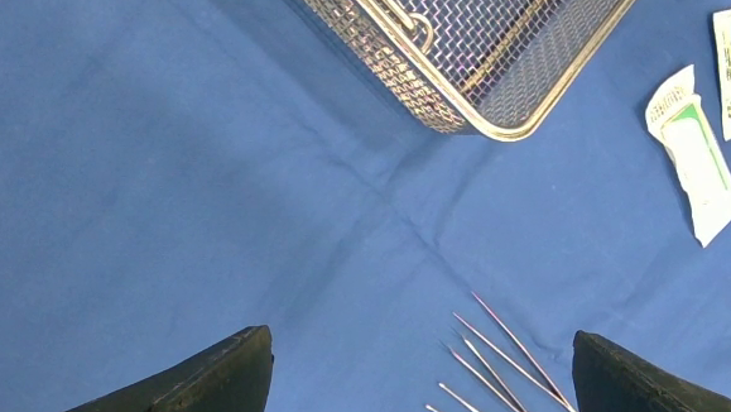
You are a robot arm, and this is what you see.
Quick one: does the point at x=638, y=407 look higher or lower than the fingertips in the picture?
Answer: lower
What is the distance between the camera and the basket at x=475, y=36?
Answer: 0.318 metres
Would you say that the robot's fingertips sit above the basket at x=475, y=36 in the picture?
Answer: no
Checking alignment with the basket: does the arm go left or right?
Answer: right
